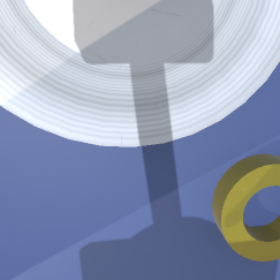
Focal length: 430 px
Between pixel column 18, row 7 and pixel column 172, row 258, the nearer to the camera turns out to be pixel column 18, row 7.
Between pixel column 165, row 268 and the plate @ column 100, row 22, the nearer to the camera turns out to be the plate @ column 100, row 22.
The segment joining pixel column 165, row 268 and the plate @ column 100, row 22 has a length of 13 centimeters.
